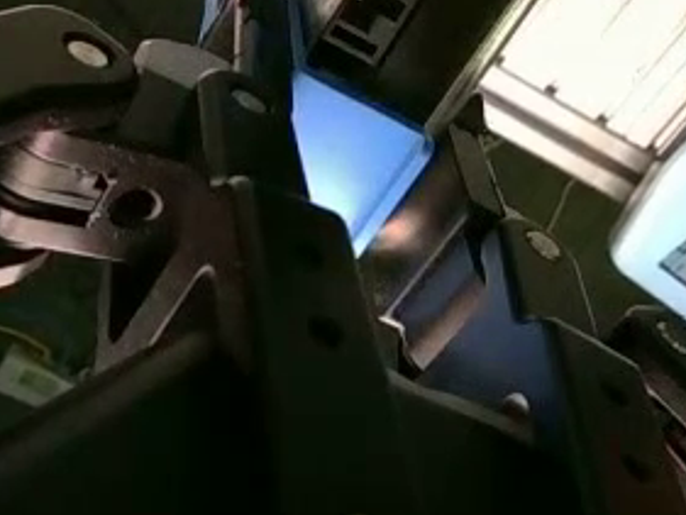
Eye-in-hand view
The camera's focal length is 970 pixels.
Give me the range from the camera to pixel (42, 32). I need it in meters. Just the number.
0.103

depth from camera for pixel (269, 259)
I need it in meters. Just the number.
0.088

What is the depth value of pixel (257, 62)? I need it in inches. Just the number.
5.0

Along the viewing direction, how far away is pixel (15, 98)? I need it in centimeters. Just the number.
9.3

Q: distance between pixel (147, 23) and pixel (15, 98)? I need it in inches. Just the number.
52.9

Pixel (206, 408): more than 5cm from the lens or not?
yes

